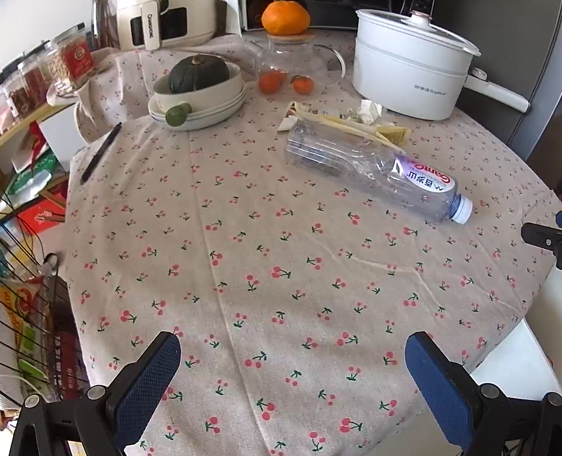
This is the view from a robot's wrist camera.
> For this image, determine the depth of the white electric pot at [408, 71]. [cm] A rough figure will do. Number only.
35
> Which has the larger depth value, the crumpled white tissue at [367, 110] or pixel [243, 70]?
pixel [243, 70]
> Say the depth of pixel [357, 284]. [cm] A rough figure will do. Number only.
24
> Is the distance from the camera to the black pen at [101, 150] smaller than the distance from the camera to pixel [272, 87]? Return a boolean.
true
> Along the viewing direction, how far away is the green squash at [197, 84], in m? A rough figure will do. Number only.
0.36
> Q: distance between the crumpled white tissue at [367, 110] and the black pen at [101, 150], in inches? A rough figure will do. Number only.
17
